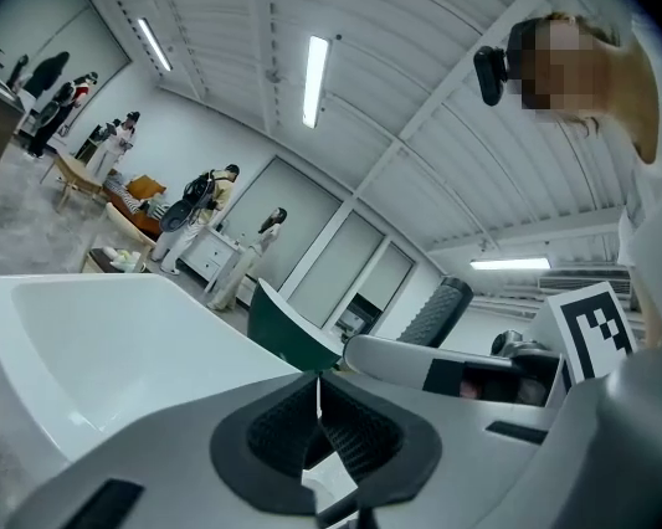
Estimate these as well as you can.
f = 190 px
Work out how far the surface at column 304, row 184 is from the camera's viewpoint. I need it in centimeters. About 326 cm
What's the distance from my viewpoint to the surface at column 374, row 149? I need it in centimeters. About 232 cm
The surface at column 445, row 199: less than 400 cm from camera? Yep
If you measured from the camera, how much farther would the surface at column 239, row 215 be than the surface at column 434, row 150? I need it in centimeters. About 117 cm
